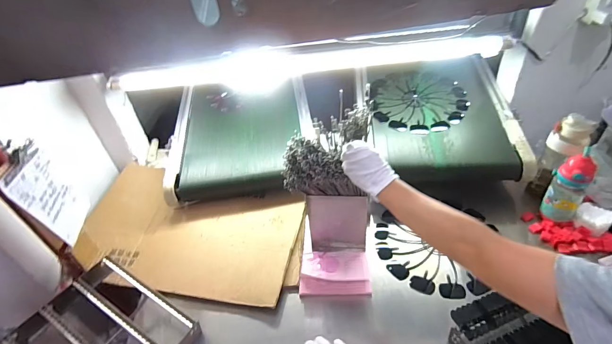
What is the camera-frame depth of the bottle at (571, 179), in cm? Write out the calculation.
Edges: (588, 146), (551, 220)
Real size across the view ≈ 21.5 cm
Size in pixels = √((588 − 551)² + (220 − 146)²) = 83 px
Focal length ≈ 330 px
Depth = focal length × real size / size in pixels = 330 × 21.5 / 83 = 85.5 cm
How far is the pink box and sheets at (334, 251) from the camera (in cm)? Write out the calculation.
Edges: (334, 196), (334, 295)
Real size across the view ≈ 25.5 cm
Size in pixels = 295 − 196 = 99 px
Depth = focal length × real size / size in pixels = 330 × 25.5 / 99 = 85.0 cm
